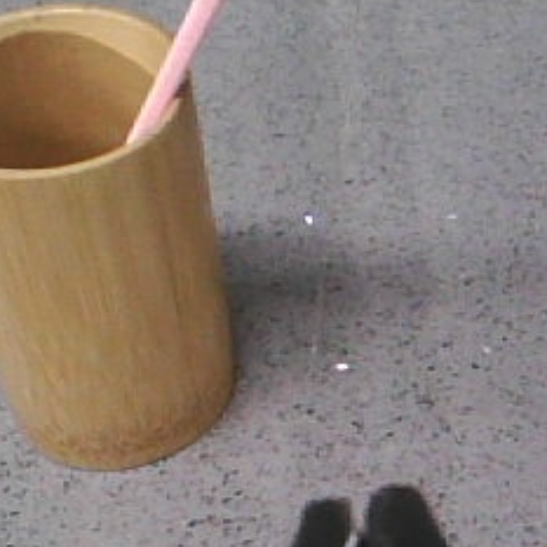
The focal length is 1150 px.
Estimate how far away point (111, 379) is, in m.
0.35
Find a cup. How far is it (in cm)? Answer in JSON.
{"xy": [78, 235], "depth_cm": 30.5}
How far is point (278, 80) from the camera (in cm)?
54.3
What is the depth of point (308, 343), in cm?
42.2
